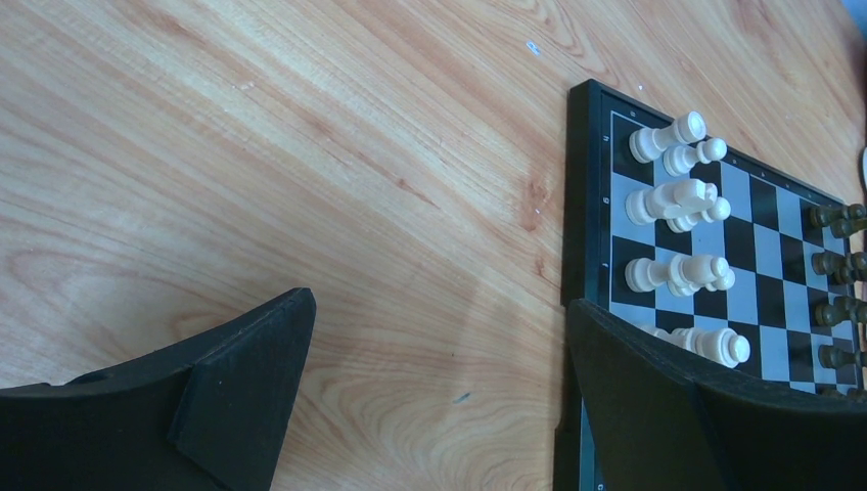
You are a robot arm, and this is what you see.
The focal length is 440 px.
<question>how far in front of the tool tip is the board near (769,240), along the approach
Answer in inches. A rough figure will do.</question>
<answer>4 in</answer>
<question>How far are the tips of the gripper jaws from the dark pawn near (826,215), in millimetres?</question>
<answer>319 mm</answer>
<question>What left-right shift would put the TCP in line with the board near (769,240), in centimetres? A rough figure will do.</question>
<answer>right 21 cm</answer>
